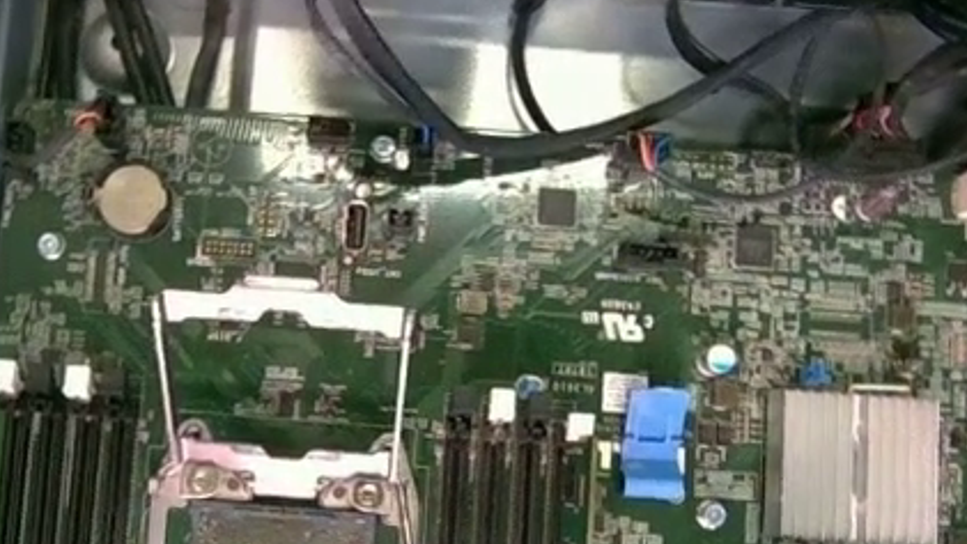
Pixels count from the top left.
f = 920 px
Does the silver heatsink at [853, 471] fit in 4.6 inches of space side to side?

yes

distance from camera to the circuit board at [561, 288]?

Measured from the camera, the circuit board at [561, 288] is 10.4 inches away.

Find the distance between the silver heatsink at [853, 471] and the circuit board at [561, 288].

Measured point to point, the silver heatsink at [853, 471] and the circuit board at [561, 288] are 3.7 inches apart.

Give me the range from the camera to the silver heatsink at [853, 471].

The silver heatsink at [853, 471] lies at roughly 9.8 inches from the camera.

